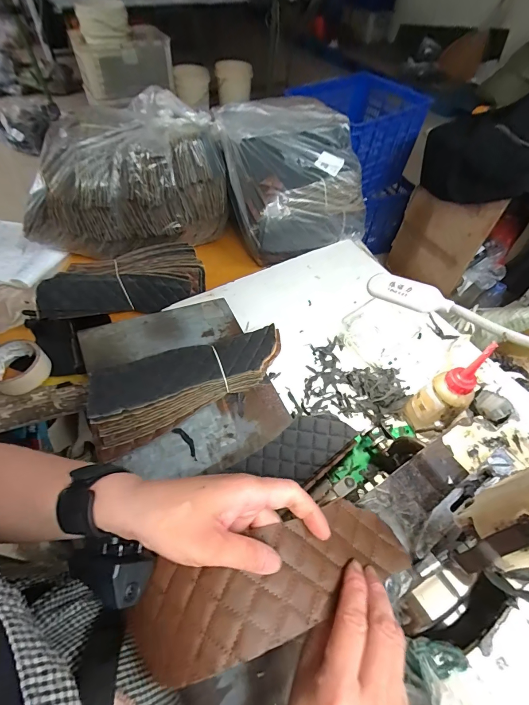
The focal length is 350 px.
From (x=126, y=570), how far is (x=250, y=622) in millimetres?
94

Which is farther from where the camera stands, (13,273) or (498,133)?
(498,133)

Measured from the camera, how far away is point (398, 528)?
30.6cm

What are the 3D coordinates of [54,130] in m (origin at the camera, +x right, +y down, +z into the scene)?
(-0.419, -0.442, 0.689)

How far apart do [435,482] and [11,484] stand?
0.372 meters

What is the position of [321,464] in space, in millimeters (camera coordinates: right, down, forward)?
(74, 144, 444)

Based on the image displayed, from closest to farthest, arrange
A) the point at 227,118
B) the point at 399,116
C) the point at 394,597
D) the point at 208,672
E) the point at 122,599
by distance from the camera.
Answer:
the point at 208,672 < the point at 122,599 < the point at 394,597 < the point at 227,118 < the point at 399,116

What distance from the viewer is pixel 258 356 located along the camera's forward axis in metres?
0.501

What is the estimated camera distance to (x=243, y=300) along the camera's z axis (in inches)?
25.74

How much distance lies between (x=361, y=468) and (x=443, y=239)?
1327 mm

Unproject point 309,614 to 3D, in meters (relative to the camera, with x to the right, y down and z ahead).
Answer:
(0.031, 0.181, 0.239)

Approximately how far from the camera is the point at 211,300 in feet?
2.074

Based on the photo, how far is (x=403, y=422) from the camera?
52.2 centimetres

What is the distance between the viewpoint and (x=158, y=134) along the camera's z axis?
2.149 feet

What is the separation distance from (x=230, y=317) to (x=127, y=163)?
0.327m

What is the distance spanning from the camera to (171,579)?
0.831 feet

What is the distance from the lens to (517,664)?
0.839ft

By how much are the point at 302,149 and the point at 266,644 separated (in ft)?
2.577

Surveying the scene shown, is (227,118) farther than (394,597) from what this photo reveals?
Yes

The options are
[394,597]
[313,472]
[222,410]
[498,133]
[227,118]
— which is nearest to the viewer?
[394,597]

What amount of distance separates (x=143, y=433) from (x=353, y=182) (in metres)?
0.651

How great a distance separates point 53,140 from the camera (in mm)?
673

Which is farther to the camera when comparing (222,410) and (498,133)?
(498,133)
